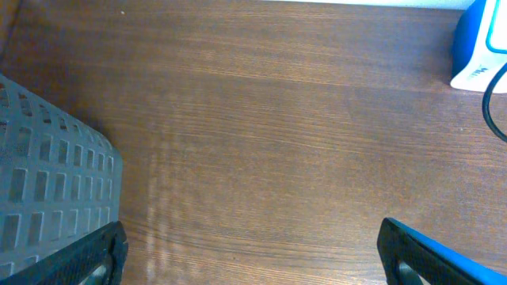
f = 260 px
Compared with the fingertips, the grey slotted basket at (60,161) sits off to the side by 0.197 m to the left.
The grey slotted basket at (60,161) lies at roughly 0.259 m from the camera.
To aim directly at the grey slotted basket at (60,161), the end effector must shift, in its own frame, down.
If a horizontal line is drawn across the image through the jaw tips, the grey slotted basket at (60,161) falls above it.
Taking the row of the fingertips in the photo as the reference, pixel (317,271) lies below it.
